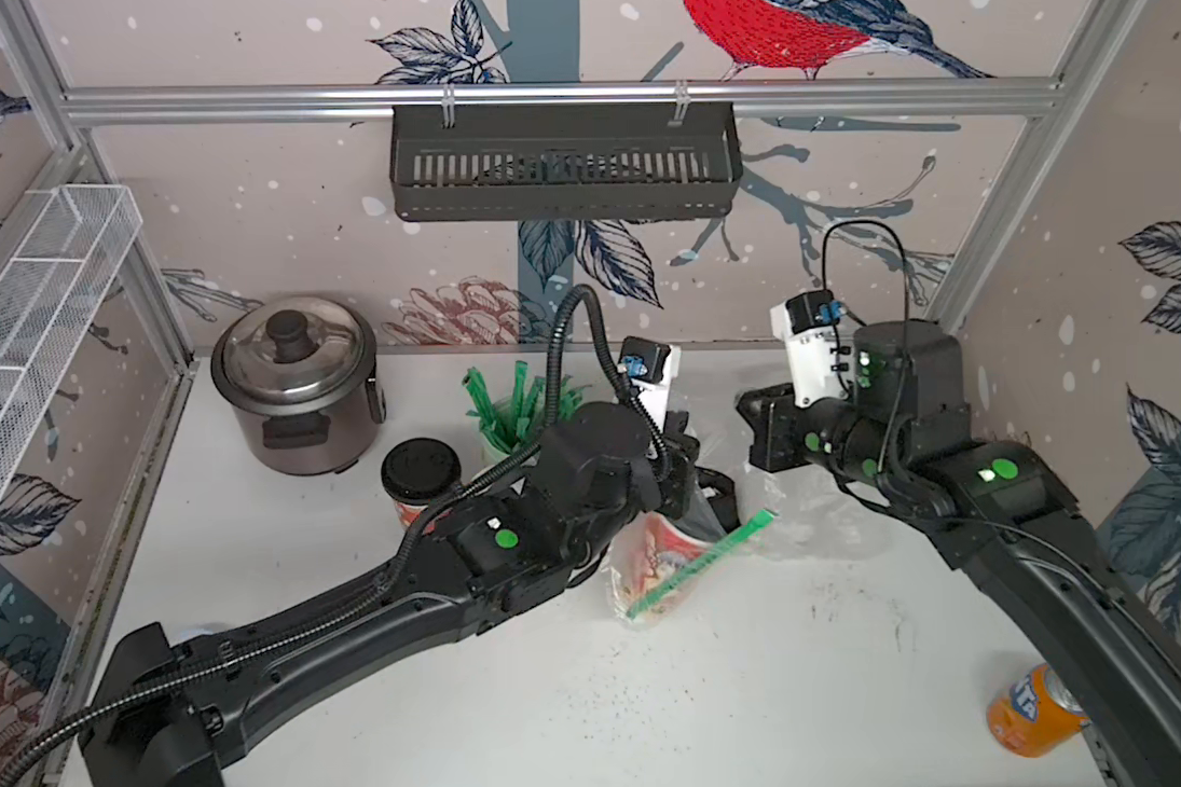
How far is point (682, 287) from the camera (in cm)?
121.1
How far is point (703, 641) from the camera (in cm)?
92.4
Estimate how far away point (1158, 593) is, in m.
0.805
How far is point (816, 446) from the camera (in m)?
0.632
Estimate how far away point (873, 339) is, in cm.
55.8
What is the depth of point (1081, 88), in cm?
91.4
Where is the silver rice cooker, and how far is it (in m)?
(300, 386), 0.938 m
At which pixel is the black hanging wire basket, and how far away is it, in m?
(579, 161), 1.081 m
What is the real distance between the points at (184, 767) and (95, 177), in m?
0.865
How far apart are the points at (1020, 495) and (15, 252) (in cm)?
94.1
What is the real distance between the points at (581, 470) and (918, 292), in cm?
94.4
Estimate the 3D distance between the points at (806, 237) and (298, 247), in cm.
74.0
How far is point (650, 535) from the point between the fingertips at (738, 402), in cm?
15.5
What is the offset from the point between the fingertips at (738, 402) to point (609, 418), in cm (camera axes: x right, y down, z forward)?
-14.9, 1.4, -21.0
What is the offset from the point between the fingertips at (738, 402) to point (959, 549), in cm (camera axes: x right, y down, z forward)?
7.4, 9.9, -24.2
